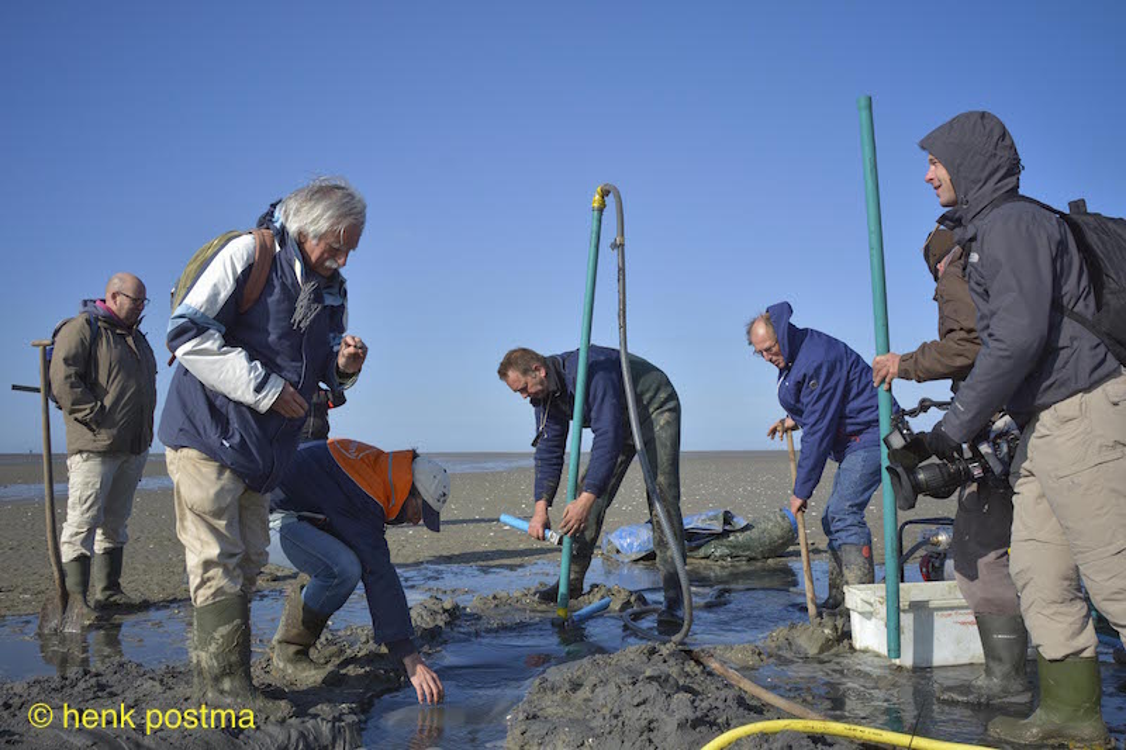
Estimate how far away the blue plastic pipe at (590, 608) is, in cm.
599.4
